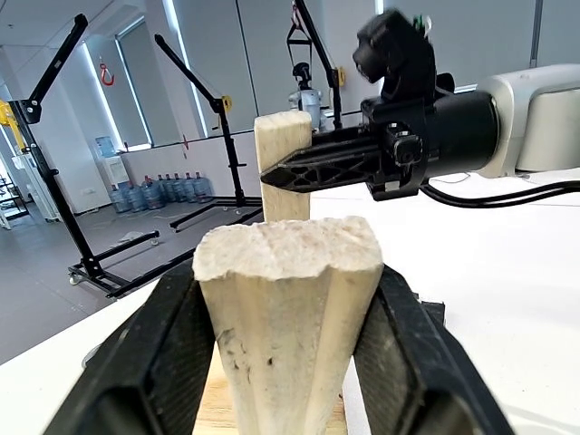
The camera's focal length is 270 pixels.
How much distance separates the camera from the point at x=6, y=397?
(a) 29 cm
(b) 60 cm
Answer:
(a)
I'd like the distance from the camera to the point at x=397, y=80.
(a) 15 cm
(b) 31 cm
Answer:
(a)
How far into the scene is the point at x=200, y=342, counting from the camera?
(a) 3 cm
(b) 7 cm
Answer:
(b)
